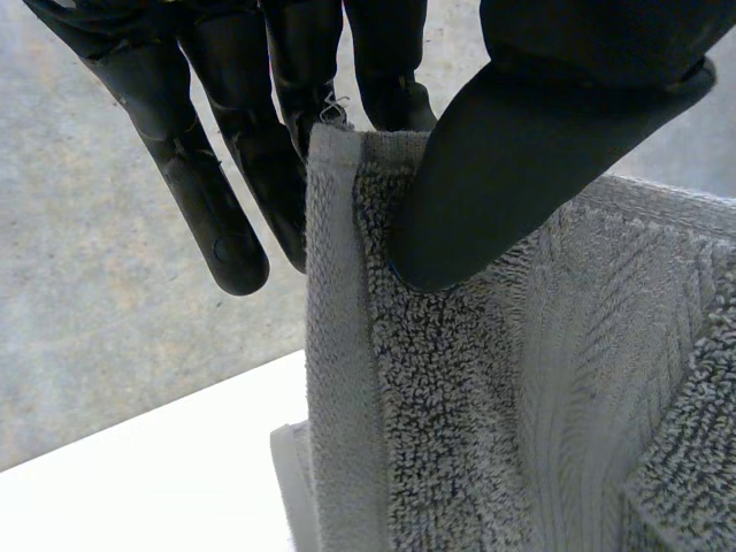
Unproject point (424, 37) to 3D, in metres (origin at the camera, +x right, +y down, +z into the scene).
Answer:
(0.088, -0.384, 0.710)

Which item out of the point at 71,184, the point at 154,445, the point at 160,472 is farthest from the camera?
the point at 71,184

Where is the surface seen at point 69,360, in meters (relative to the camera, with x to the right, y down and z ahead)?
(-0.359, 0.097, 0.537)

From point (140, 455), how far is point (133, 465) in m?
0.016

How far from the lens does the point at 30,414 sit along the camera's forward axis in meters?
0.523

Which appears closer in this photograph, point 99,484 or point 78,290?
point 99,484

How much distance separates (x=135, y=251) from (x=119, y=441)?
22.4 cm

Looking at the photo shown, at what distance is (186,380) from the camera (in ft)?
1.936

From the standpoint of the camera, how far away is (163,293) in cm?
57.5

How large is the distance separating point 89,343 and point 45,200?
175mm

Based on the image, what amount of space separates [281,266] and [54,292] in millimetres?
272

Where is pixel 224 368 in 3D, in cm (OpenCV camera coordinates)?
(-19.5, 12.0, 60.9)

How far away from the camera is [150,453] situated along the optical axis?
1.456ft

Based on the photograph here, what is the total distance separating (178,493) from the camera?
13.88 inches

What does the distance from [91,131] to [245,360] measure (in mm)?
341

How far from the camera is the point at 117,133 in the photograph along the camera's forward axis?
0.546m

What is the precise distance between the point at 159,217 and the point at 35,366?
22.4 cm

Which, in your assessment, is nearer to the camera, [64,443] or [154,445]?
[154,445]

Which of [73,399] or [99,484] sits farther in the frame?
[73,399]

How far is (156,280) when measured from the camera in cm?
57.2

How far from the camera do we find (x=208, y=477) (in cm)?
36.4

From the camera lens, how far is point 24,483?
462 millimetres

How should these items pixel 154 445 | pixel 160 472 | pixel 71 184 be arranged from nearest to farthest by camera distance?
pixel 160 472 < pixel 154 445 < pixel 71 184
